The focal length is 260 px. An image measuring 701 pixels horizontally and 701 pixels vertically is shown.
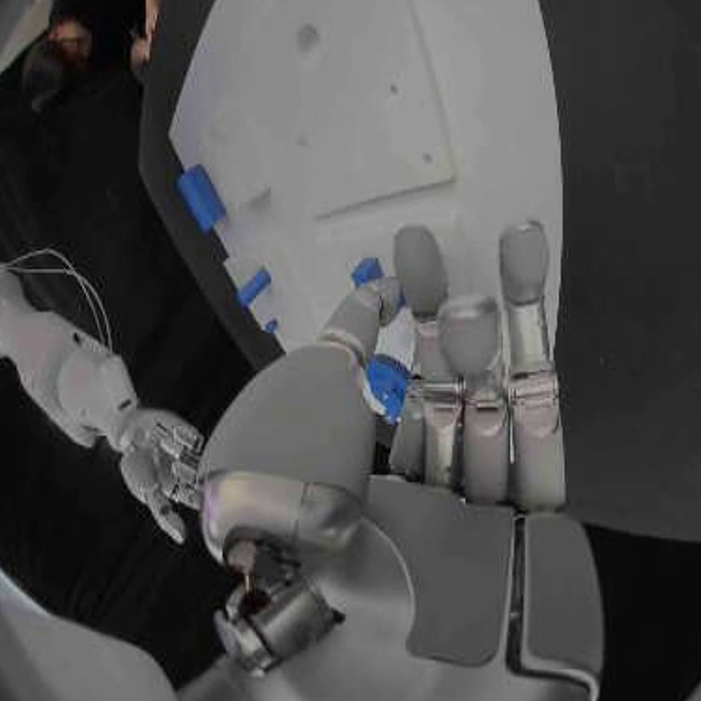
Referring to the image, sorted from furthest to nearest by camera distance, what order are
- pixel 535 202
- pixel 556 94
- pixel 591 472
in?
pixel 591 472
pixel 535 202
pixel 556 94

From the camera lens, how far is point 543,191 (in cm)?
8.4

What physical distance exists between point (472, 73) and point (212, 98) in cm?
21.8

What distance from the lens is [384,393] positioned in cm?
24.6

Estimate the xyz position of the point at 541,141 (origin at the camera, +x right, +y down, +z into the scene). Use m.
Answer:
(0.079, -0.071, 0.072)

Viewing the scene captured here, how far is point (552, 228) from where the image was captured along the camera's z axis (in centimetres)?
9.0

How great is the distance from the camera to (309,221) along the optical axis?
0.618 feet

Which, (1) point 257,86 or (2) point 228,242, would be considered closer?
(1) point 257,86

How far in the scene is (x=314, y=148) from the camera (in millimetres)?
137

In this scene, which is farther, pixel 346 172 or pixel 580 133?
pixel 346 172

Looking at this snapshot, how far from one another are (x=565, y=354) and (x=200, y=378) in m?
0.888

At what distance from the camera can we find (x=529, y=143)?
7.6cm

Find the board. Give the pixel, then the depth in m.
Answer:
[348, 71], 0.096 m

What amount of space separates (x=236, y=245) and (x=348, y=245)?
20.0 cm

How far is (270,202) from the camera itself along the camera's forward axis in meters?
0.205

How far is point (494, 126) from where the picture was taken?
81 mm

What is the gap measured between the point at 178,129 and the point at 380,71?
0.958ft

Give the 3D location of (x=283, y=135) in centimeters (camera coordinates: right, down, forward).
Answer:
(-4.9, -11.6, 14.7)
